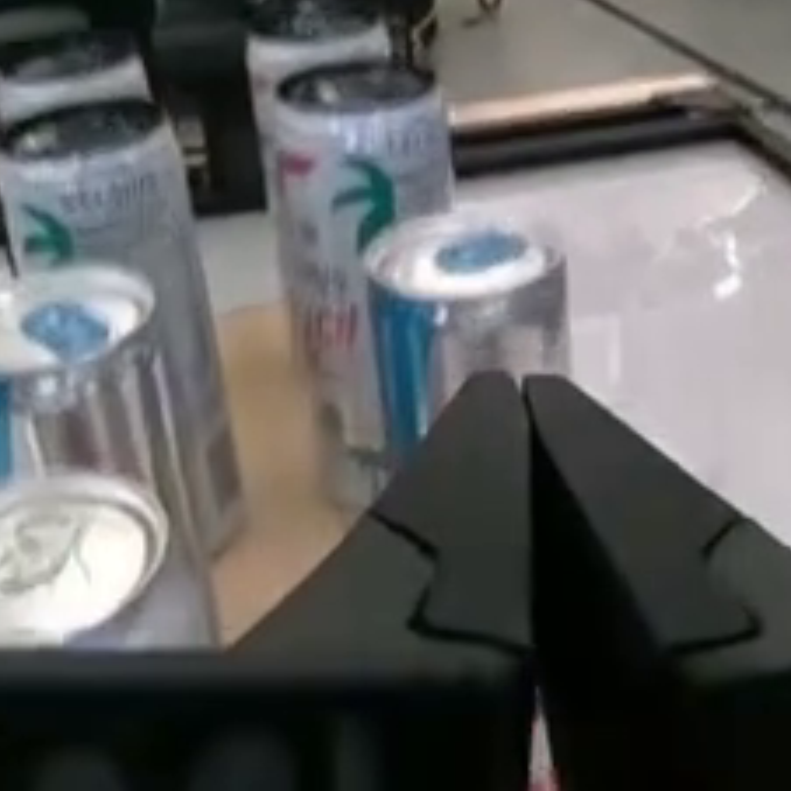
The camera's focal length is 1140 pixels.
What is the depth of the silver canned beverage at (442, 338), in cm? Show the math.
True size ≈ 4.9 cm
Edge pixels: (376, 345), (564, 328)
Apparent size = sqrt((564 - 376)^2 + (345 - 328)^2) = 189 px
Distance = focal length * true size / apparent size = 1140 * 4.9 / 189 = 29.6 cm
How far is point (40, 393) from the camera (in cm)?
26.7
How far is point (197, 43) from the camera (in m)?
0.767
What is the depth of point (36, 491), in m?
0.241
